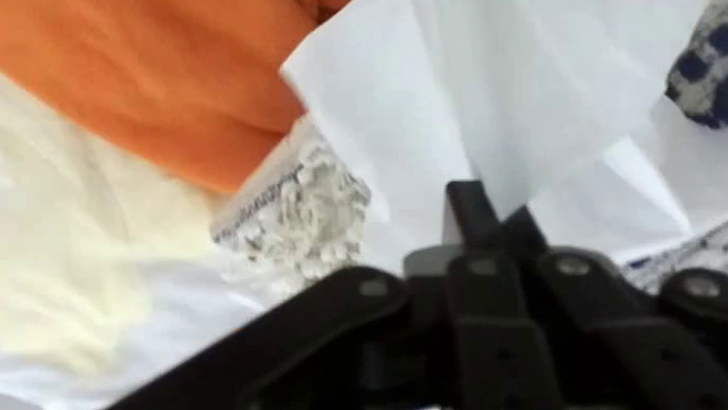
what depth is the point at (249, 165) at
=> 55.3 cm
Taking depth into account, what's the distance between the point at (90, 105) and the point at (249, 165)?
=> 11.6 cm
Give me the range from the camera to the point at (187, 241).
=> 59.9 cm
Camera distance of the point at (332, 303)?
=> 11.6 cm
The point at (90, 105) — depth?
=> 51.8 cm
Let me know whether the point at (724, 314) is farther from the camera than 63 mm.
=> yes
